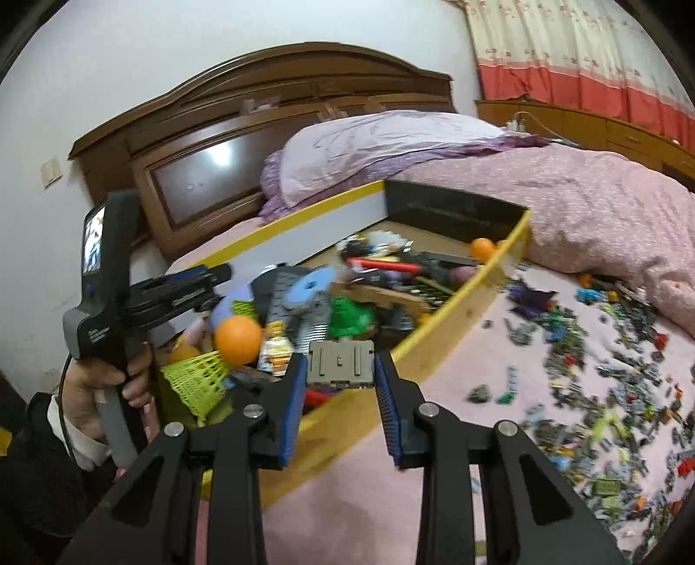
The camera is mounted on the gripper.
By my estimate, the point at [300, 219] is 17.6 in from the camera.
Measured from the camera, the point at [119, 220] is 5.1 in away.
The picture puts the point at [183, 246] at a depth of 26.1 in.
